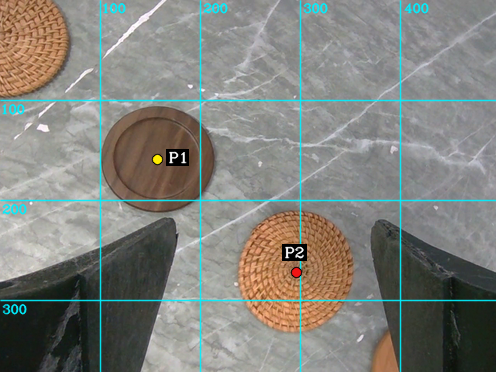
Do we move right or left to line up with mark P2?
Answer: Right
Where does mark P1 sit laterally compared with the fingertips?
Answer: Left: 0.102 m
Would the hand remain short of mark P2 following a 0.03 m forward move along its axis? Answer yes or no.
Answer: Yes
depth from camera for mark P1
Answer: 0.282 m
